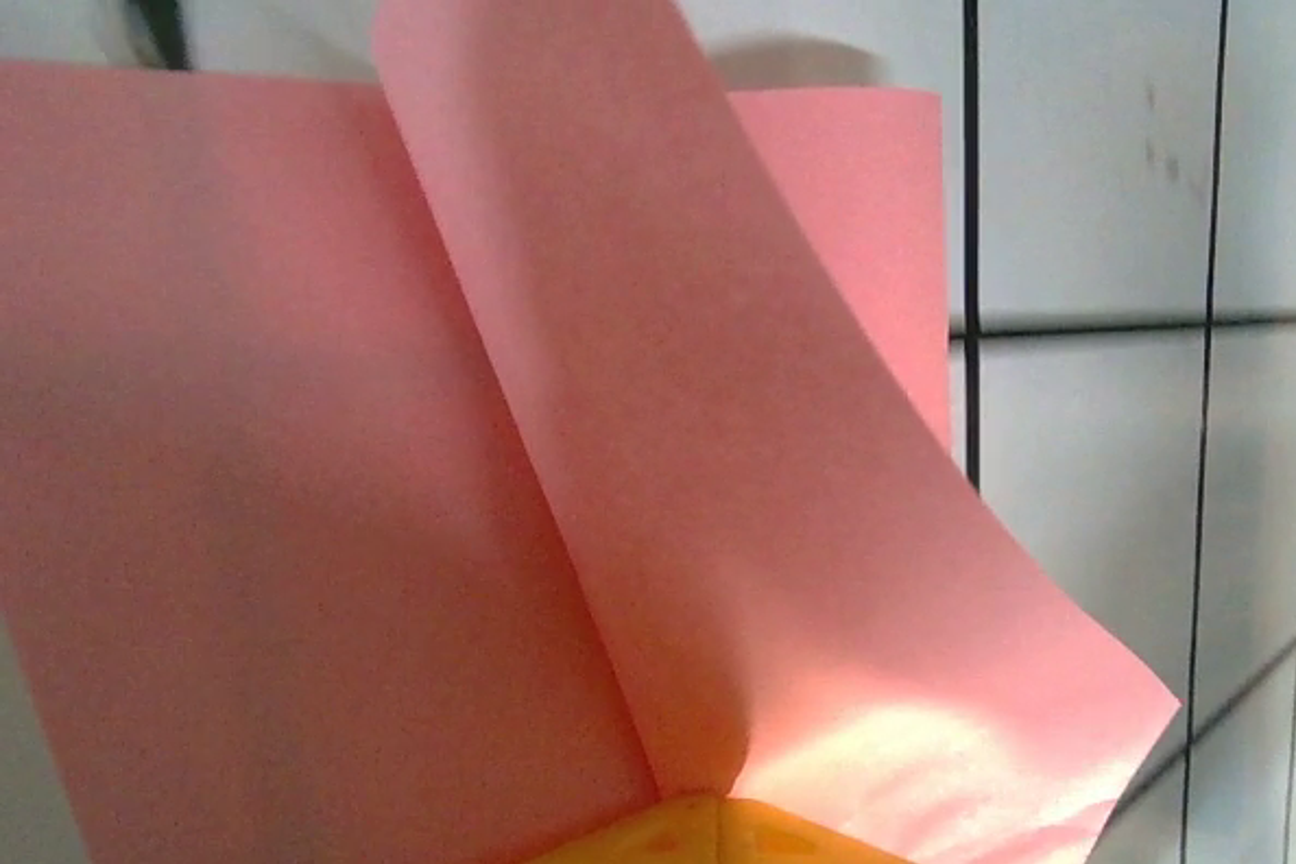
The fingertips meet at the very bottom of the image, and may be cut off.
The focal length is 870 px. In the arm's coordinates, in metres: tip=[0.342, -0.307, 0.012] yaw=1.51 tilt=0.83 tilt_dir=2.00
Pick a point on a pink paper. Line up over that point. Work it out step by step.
Pink paper: pixel (836, 642)
Spot straight below the gripper: (699, 839)
Offset right in the image ≈ 0.007 m
Offset up in the image ≈ 0.023 m
Image right, in the arm's axes = (cos(yaw), sin(yaw)) = (cos(1.51), sin(1.51)) = (0.061, 0.998)
Image up, in the arm's axes = (-sin(yaw), cos(yaw)) = (-0.998, 0.061)
Move = offset right * image right + offset up * image up = 0.007 * (0.061, 0.998) + 0.023 * (-0.998, 0.061) = (-0.023, 0.008) m
Goal = tip + move = (0.342, -0.307) + (-0.023, 0.008) = (0.319, -0.299) m
Distance to move = sqrt((-0.023)^2 + 0.008^2) = 0.024 m
Lined up already (within 0.02 m)? 0.024 >= 0.02, so no
